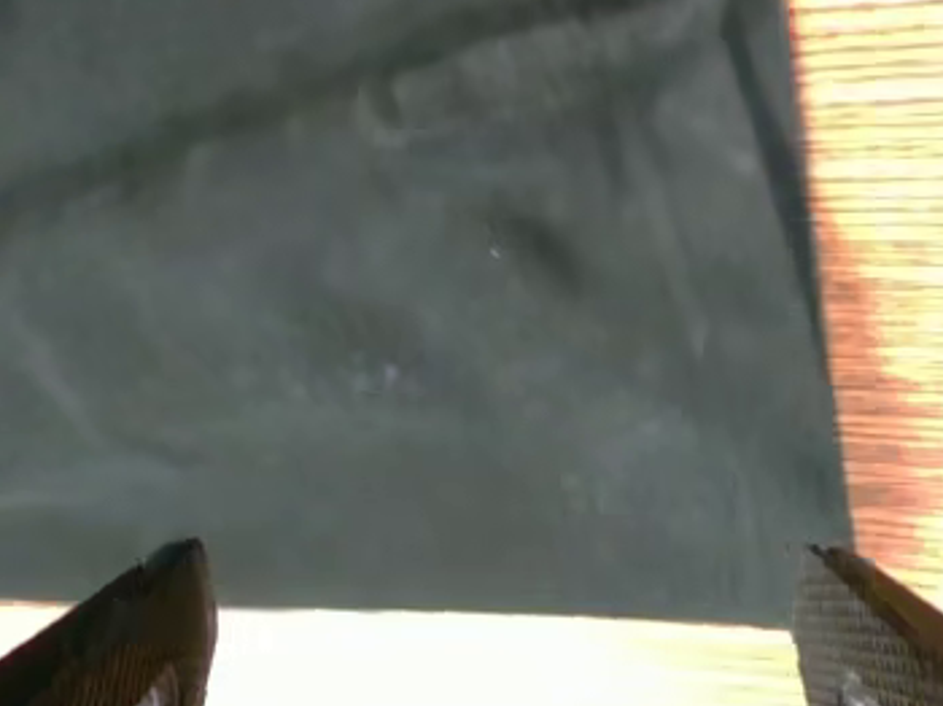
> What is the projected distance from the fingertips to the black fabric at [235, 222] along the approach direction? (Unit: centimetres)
8.4
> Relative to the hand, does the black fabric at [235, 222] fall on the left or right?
left
